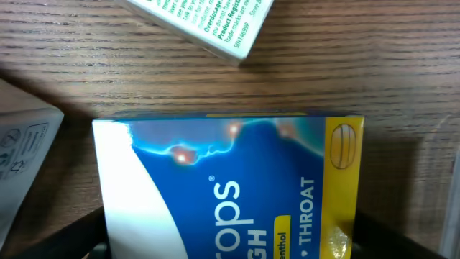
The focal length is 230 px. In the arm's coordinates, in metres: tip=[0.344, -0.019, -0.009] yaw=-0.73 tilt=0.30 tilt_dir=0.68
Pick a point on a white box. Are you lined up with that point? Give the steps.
White box: pixel (31, 118)
Going straight down, the gripper lands at: (228, 212)
Error right in the image ≈ -0.063 m
Error up in the image ≈ 0.040 m
Image right, in the arm's axes = (cos(yaw), sin(yaw)) = (cos(-0.73), sin(-0.73)) = (0.745, -0.667)
Image up, in the arm's axes = (-sin(yaw), cos(yaw)) = (0.667, 0.745)
Move = error right × image right + error up × image up = -0.063 × (0.745, -0.667) + 0.040 × (0.667, 0.745) = (-0.020, 0.072) m
New position = tip + move = (0.344, -0.019) + (-0.020, 0.072) = (0.324, 0.053) m
Distance to move = √((-0.020)² + 0.072²) = 0.075 m
Lined up (within 0.02 m)? 0.075 ≥ 0.02, so no
